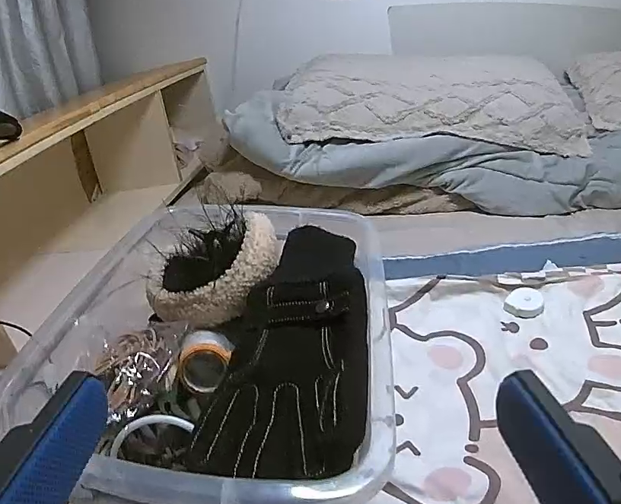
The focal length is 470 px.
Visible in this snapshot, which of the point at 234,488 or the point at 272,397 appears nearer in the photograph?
the point at 234,488

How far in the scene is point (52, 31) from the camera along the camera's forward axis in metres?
0.989

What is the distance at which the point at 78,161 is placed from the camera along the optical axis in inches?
42.54

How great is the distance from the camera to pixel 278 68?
1288 mm

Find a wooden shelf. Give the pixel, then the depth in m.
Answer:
[58,132], 0.681 m

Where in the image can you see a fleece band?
(218, 276)

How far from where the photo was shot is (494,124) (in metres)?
0.886

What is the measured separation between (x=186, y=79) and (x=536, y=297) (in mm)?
1149

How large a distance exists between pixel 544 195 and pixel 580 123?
0.188 m

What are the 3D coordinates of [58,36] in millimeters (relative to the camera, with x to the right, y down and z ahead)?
(-663, -568, 1016)

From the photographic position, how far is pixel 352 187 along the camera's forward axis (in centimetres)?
93.7

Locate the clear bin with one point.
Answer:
[303, 488]

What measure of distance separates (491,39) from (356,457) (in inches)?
47.99

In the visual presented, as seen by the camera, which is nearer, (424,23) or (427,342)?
(427,342)

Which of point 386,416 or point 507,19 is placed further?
point 507,19

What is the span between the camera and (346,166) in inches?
36.08

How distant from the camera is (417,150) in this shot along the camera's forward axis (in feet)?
2.937

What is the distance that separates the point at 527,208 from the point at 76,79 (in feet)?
3.974

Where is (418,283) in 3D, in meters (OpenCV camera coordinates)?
(0.162, 0.048, 0.693)

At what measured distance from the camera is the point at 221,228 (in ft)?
1.614
